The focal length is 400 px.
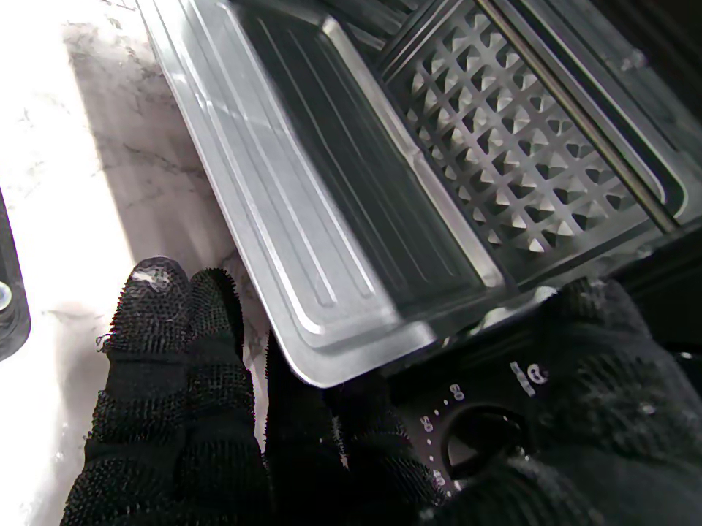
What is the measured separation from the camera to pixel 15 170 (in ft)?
0.51

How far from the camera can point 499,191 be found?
0.32 metres

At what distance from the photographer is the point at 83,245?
16.1cm

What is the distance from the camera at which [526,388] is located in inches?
5.32

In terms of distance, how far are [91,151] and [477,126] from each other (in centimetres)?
26.4

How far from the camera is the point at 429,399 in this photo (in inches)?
6.19

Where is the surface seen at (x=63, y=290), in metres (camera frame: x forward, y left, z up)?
(0.146, 0.114, -0.011)

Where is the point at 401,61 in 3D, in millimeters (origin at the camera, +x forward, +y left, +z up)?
(345, -41, 170)

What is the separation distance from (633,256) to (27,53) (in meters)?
0.28

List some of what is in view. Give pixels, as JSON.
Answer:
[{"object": "tray", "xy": [316, 218]}]

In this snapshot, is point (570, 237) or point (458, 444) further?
point (570, 237)

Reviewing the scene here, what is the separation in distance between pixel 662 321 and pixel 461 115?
0.25 meters

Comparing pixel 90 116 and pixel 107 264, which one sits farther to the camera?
pixel 90 116

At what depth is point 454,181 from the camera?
1.093ft

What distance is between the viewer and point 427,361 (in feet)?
0.52

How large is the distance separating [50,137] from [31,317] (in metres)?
0.09

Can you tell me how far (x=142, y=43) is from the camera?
256mm

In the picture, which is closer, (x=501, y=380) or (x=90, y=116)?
(x=501, y=380)
